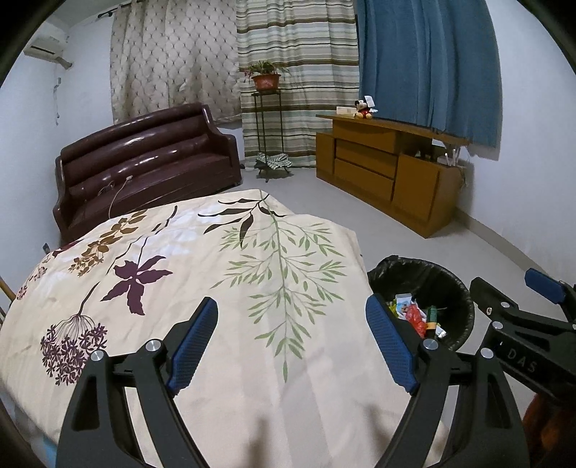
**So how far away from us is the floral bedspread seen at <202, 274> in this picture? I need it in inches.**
11.4 inches, roughly.

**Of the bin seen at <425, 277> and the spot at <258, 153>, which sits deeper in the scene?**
The more distant is the spot at <258, 153>.

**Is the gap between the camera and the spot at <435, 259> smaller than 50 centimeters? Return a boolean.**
false

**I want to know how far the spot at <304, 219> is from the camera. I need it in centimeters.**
The camera is 39.5 centimeters from the spot at <304, 219>.

